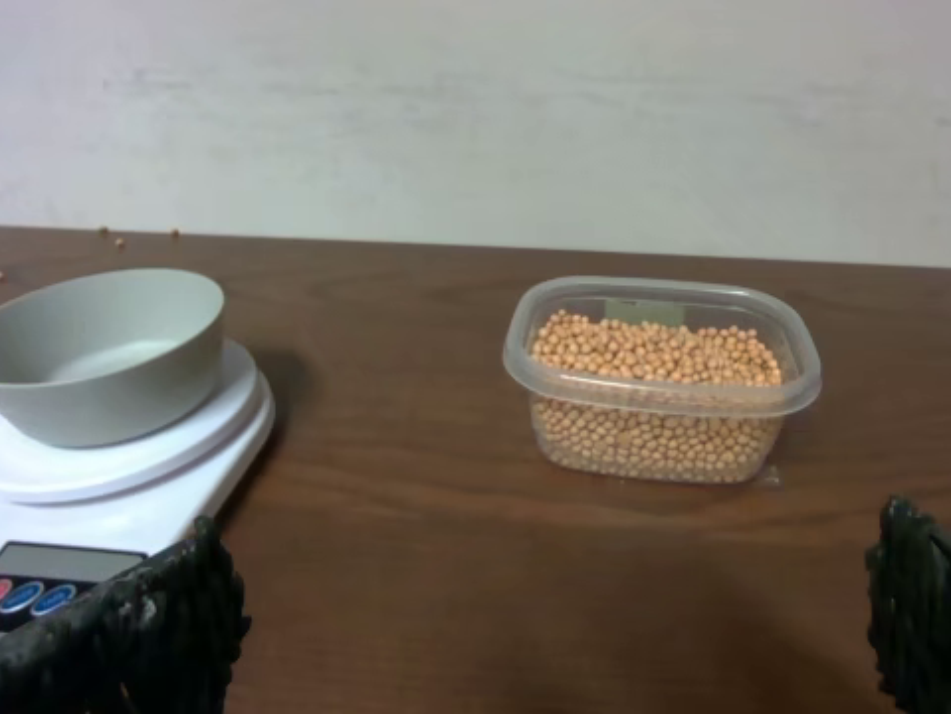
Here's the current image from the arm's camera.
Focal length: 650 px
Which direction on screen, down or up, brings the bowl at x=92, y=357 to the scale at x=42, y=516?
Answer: down
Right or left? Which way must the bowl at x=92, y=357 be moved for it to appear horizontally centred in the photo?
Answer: right
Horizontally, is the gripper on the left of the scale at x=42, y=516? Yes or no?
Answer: no
